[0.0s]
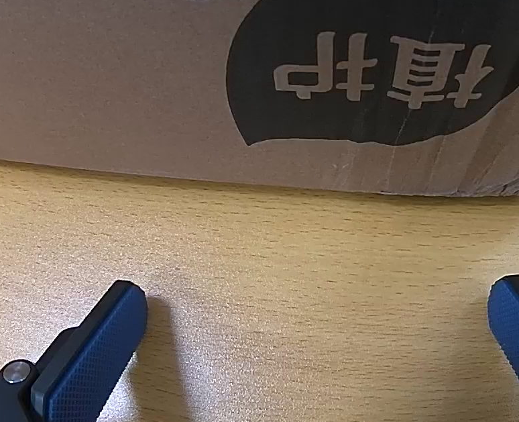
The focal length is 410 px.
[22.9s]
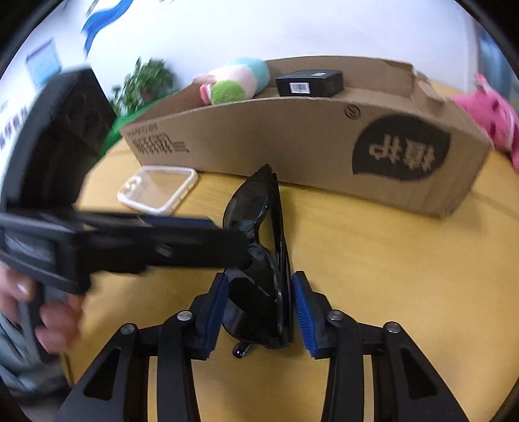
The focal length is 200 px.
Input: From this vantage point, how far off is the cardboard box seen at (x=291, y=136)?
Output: 5.2 inches
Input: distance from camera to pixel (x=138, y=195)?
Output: 9.6 inches
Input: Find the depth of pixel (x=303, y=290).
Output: 3.8 inches
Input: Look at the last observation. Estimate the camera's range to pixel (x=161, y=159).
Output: 9.6 inches
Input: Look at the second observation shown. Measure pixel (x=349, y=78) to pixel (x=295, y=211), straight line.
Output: 14.1 inches
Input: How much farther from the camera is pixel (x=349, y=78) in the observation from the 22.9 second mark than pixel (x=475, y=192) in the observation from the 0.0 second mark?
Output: 6.8 inches
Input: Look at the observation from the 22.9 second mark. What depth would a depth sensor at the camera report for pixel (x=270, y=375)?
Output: 3.7 inches
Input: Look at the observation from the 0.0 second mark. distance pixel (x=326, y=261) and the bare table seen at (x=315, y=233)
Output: 0.4 inches
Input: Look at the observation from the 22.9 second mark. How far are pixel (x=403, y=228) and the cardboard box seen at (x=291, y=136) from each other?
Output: 4.4 inches
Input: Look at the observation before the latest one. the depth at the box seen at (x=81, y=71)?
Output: 3.9 inches
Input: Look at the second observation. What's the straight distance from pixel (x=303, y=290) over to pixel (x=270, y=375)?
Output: 2.3 inches
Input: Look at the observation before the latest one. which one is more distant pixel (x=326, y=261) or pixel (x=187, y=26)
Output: pixel (x=326, y=261)
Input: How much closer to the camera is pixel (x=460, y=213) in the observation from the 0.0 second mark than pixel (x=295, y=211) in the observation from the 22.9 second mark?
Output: 1.2 inches
